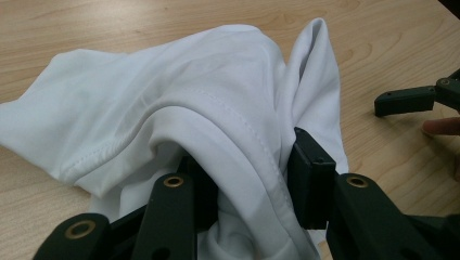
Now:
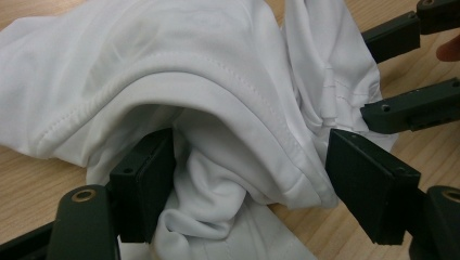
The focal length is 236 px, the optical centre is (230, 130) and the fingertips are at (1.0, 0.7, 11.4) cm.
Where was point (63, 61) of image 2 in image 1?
[110, 104]
